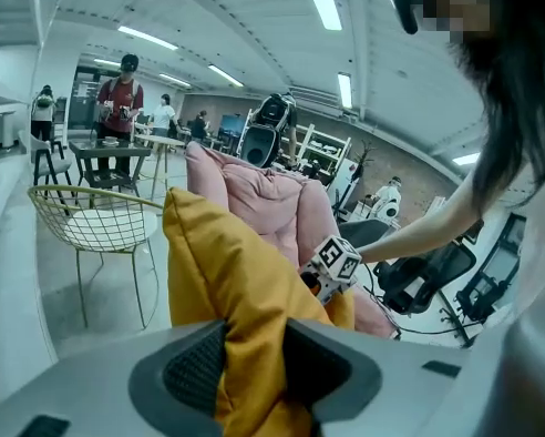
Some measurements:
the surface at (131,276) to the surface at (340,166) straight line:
425.3 cm
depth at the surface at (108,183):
108.5 cm
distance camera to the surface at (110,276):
73.6 cm
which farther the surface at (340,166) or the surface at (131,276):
The surface at (340,166)
